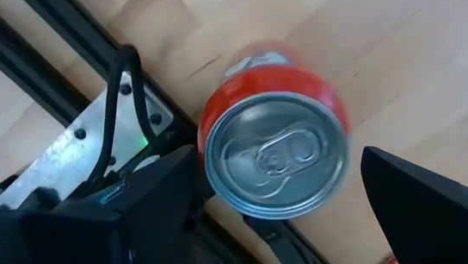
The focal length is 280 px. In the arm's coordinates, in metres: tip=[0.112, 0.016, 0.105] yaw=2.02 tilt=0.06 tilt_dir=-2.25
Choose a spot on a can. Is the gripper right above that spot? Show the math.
Can: at (274, 125)
Spot straight below the gripper: (270, 160)
Error right in the image: about 0.000 m
Error up in the image: about 0.017 m
Image right, in the arm's axes = (cos(yaw), sin(yaw)) = (cos(2.02), sin(2.02)) = (-0.434, 0.901)
Image up, in the arm's axes = (-sin(yaw), cos(yaw)) = (-0.901, -0.434)
Move = error right * image right + error up * image up = 0.000 * (-0.434, 0.901) + 0.017 * (-0.901, -0.434) = (-0.015, -0.007) m
New position = tip + move = (0.112, 0.016) + (-0.015, -0.007) = (0.097, 0.009) m
Distance to move = sqrt((-0.015)^2 + (-0.007)^2) = 0.017 m
Lined up (within 0.02 m)? 0.017 < 0.02, so yes
